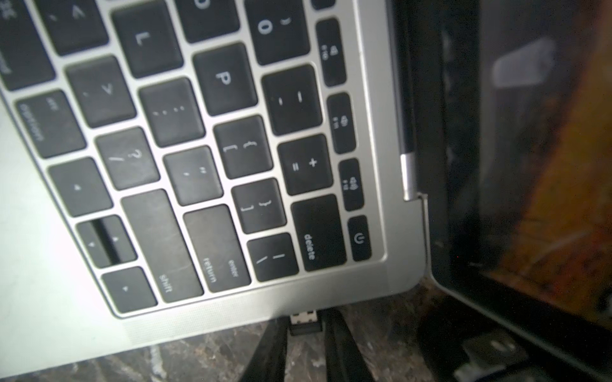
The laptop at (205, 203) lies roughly 0.063 m from the fingertips.
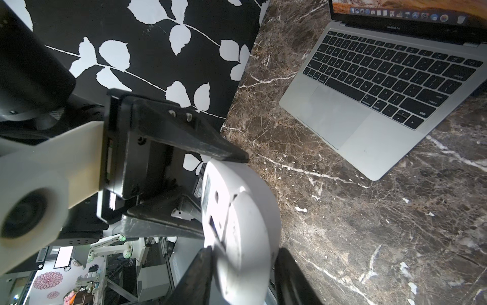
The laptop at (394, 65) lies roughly 0.394 m from the fingertips.
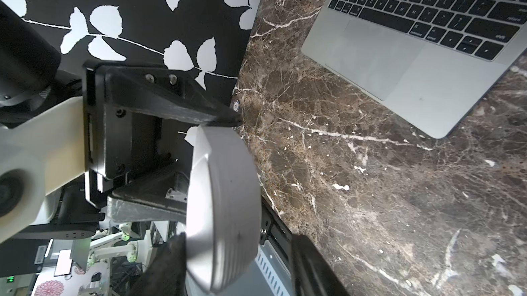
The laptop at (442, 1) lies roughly 0.382 m from the fingertips.
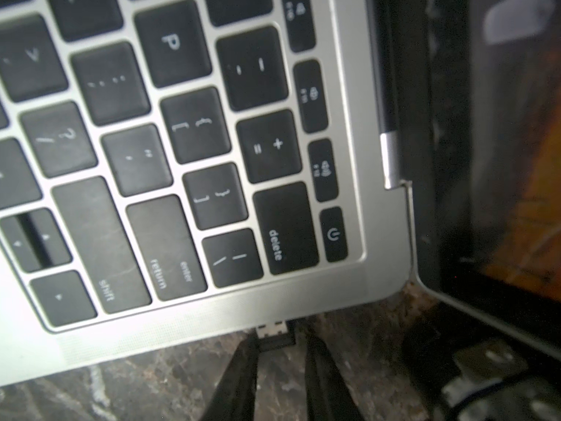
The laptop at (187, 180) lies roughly 0.068 m from the fingertips.
